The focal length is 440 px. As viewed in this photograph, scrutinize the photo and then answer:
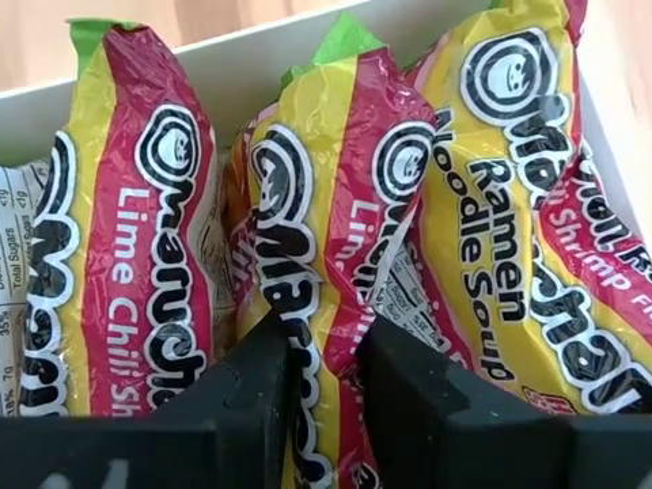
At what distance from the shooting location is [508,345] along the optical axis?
113mm

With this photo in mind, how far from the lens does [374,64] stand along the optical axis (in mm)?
89

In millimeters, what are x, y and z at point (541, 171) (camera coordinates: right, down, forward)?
(52, -18, 112)

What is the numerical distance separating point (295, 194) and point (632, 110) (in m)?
0.21

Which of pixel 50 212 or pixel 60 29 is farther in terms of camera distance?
pixel 60 29

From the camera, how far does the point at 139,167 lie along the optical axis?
0.09 m

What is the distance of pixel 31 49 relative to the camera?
18.3 centimetres

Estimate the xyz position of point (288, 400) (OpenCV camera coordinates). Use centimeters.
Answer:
(-0.7, 3.0, 8.5)

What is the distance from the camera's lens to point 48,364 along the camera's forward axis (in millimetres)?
82

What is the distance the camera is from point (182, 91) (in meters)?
0.09

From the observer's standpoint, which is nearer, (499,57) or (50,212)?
(50,212)

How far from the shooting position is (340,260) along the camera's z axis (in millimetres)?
88

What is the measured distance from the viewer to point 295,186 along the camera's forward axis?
0.09 m

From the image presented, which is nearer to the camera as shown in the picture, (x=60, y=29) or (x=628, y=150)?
(x=60, y=29)

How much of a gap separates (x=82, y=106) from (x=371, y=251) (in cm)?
6.4

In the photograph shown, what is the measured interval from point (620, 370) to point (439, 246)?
0.05 meters

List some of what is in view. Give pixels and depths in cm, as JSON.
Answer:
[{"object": "yellow-green packet", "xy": [314, 204], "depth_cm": 8.7}]
